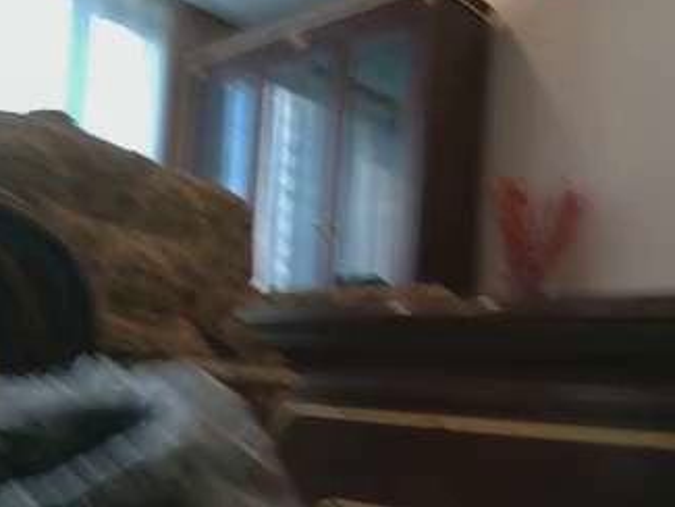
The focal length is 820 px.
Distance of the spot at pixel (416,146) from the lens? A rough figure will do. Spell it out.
Three hundred twenty centimetres
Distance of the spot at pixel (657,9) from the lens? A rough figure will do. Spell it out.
Three hundred three centimetres
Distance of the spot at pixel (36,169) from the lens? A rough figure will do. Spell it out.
One hundred eighty-four centimetres
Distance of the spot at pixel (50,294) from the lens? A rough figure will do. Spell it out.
One hundred seventeen centimetres
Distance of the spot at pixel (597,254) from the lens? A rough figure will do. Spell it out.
Three hundred two centimetres
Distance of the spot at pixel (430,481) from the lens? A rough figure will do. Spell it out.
Seventy-two centimetres
